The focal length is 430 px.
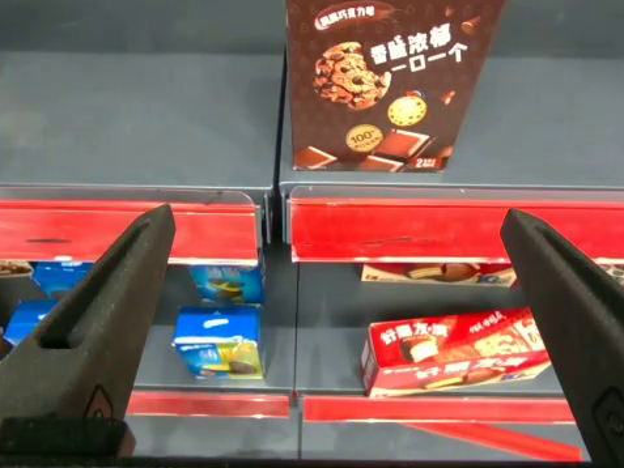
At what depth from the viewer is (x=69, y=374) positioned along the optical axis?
0.230 ft

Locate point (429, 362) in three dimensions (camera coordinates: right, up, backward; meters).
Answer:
(0.135, -0.148, -0.490)

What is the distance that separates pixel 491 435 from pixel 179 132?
779 mm

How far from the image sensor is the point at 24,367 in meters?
0.071

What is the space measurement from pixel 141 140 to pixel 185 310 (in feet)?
0.902

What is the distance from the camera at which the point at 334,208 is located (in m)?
0.246

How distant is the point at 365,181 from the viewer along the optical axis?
25.1 cm

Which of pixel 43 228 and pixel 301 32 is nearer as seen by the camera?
pixel 301 32

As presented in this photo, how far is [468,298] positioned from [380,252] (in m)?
0.440

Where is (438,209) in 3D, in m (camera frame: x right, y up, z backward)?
(0.072, 0.014, -0.245)

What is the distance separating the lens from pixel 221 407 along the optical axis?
572mm

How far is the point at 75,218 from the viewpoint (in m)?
0.254

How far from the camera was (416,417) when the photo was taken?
572mm

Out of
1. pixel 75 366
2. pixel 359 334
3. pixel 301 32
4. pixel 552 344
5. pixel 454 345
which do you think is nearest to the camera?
pixel 75 366

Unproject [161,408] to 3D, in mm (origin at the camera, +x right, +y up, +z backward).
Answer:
(-204, -236, -574)

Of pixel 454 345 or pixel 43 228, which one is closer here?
pixel 43 228

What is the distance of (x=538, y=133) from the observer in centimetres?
27.6

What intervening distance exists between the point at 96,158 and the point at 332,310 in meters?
0.430

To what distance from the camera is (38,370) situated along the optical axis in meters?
0.071

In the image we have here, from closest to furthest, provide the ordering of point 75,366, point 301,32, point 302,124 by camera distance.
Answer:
point 75,366 < point 301,32 < point 302,124

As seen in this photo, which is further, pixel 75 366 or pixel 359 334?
pixel 359 334

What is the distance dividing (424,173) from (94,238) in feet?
0.668

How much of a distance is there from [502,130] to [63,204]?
27.9 cm
